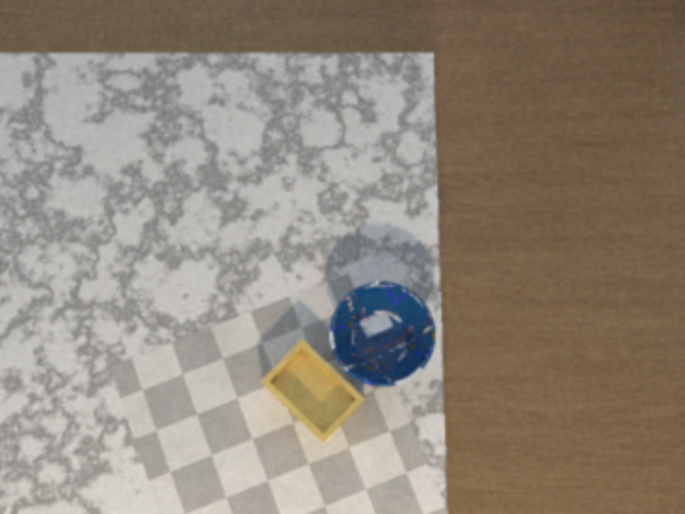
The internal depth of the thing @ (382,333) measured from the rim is 4.9cm.
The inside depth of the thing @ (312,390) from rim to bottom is 3.3cm.
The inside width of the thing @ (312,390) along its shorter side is 5.7cm.
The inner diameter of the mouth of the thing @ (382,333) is 12.1cm.
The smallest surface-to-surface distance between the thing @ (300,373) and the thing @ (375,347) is 1.3cm.
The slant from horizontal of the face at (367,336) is 0°.
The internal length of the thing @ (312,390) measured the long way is 9.1cm.
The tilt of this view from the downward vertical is 15°.
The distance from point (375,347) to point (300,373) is 10.0cm.
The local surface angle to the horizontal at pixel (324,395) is 0°.
